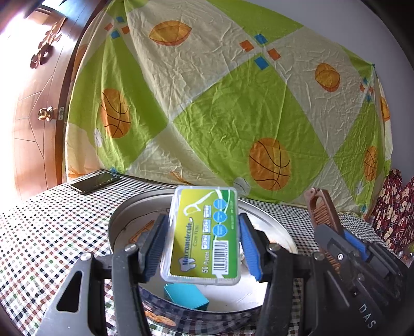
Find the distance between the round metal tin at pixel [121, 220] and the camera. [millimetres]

Depth: 221 mm.

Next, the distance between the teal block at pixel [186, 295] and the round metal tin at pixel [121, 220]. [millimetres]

Approximately 156 mm.

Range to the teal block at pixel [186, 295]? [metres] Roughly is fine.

Around 0.12 m.

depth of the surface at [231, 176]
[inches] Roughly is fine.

I'd say 19 in.

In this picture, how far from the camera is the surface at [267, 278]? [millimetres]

Around 63 mm.

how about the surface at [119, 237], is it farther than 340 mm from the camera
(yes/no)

No

